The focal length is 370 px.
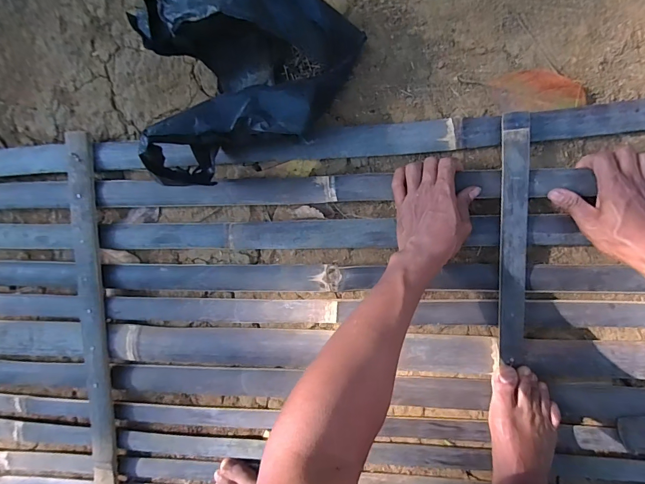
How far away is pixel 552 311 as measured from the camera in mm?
444

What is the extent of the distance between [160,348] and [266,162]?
0.32 m

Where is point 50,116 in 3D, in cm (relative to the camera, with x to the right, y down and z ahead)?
(-39.9, -18.6, 59.2)

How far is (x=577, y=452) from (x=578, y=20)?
0.55m

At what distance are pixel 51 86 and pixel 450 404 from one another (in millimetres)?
736

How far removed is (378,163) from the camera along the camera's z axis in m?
0.49

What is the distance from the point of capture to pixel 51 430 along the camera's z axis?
0.66 metres

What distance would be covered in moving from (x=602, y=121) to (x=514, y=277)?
0.683ft

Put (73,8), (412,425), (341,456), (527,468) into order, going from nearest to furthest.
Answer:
(341,456) < (527,468) < (412,425) < (73,8)

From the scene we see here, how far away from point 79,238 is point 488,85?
1.936 ft

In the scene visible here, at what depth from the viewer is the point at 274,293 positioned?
0.54m

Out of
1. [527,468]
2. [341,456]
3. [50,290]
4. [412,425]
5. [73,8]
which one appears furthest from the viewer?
[50,290]

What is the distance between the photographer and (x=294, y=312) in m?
0.51

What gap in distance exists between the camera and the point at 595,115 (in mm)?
404

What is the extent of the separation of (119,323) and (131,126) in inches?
11.43

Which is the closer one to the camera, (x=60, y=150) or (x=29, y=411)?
(x=60, y=150)

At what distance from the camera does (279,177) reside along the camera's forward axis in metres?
0.52

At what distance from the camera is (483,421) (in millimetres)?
481

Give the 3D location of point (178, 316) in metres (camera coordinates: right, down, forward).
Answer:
(-0.207, 0.109, 0.560)

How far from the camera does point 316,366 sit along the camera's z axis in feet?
0.98

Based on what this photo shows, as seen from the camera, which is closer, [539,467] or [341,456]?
[341,456]

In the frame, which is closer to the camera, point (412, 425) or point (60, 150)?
point (412, 425)

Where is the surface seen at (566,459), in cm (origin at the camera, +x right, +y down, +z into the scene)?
(33.5, 29.8, 47.0)
